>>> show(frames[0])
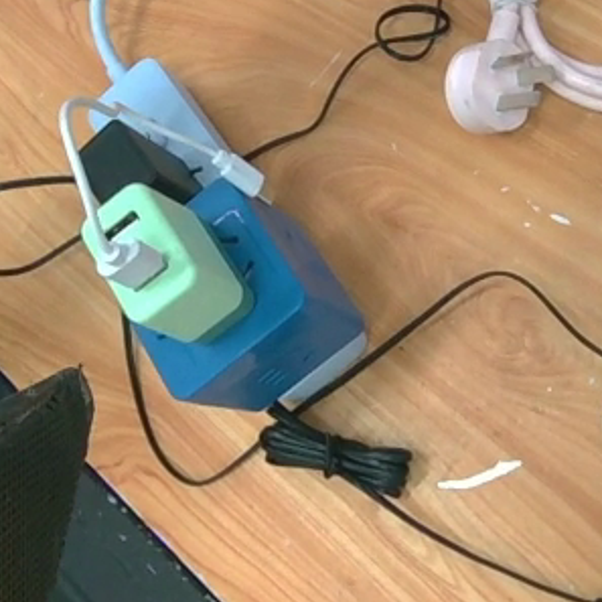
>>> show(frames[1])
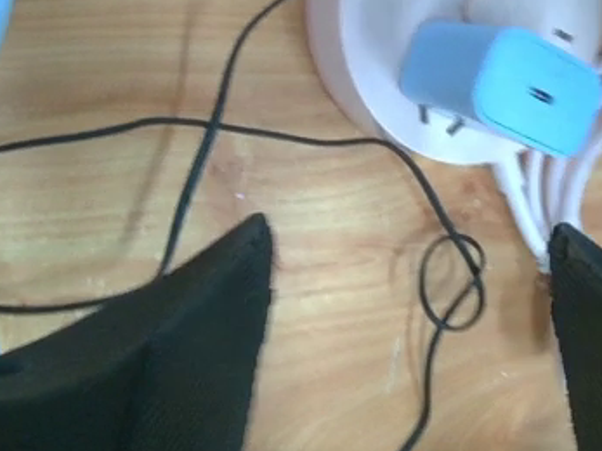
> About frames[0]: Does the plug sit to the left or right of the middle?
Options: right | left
right
